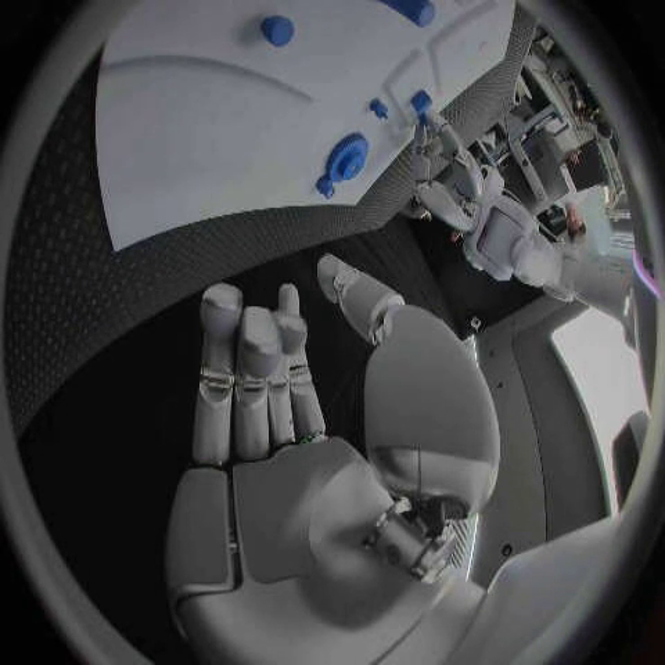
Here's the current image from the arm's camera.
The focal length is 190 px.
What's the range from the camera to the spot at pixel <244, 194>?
150 mm.
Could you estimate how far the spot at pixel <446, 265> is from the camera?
3903 mm.
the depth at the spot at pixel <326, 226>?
373 mm.
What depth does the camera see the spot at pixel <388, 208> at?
573 mm.
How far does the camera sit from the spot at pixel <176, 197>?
97 mm.
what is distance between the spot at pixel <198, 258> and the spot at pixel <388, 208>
602 mm.
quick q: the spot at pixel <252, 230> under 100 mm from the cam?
Nope.
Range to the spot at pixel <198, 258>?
172 mm.
